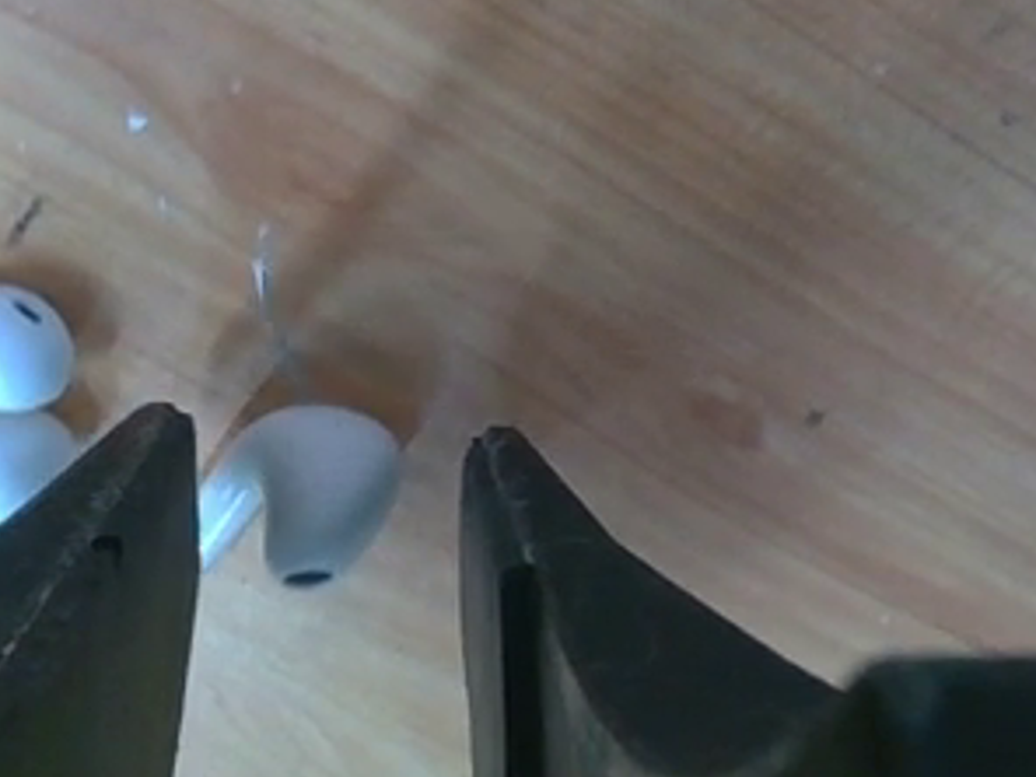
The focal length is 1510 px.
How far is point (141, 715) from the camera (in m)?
0.117
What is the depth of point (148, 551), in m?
0.120
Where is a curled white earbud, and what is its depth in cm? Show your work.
Position in the image: (309, 460)
Edges: (280, 580), (315, 408)
Span in pixels = sqrt((315 - 280)^2 + (580 - 408)^2) = 176 px
Actual span: about 1.8 cm
Depth = focal length * actual span / span in pixels = 1510 * 1.8 / 176 = 15.4 cm
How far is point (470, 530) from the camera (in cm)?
12.5
